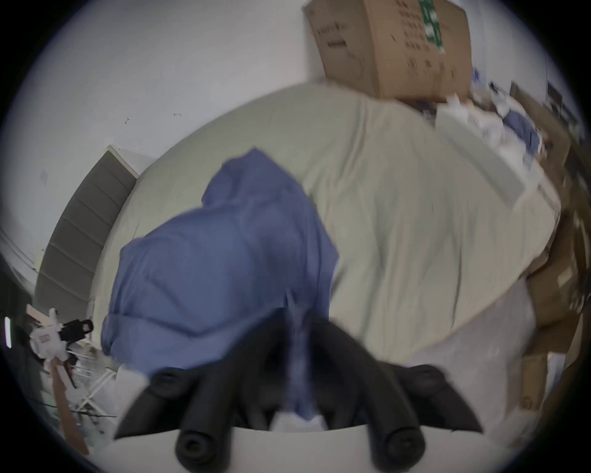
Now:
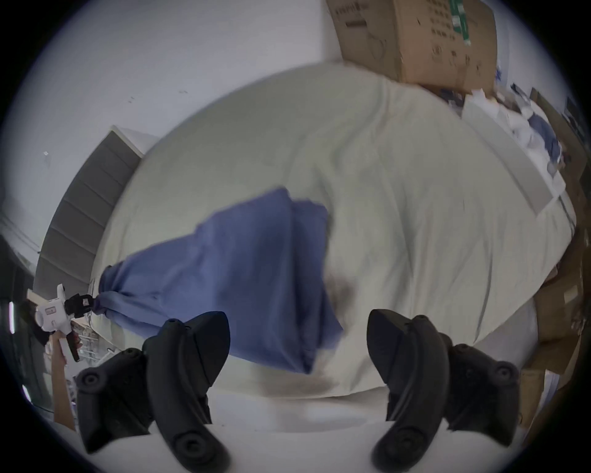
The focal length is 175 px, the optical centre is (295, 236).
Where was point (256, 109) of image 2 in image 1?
[247, 133]
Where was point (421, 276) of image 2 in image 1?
[393, 274]
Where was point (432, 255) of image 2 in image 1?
[402, 256]
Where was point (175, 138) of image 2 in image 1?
[171, 159]
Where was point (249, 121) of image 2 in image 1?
[240, 145]
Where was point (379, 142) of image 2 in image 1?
[355, 161]
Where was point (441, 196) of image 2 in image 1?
[411, 205]
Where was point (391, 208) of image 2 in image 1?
[365, 219]
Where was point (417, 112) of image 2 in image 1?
[392, 128]
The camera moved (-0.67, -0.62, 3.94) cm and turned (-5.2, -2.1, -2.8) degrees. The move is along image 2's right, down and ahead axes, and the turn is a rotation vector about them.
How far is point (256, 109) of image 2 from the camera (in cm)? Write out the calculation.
In image 1: (247, 133)
Lens distortion: too large to triangulate
Depth ≈ 43.4 cm
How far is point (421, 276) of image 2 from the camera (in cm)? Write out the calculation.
In image 1: (393, 274)
Lens distortion: too large to triangulate
Depth ≈ 14.8 cm
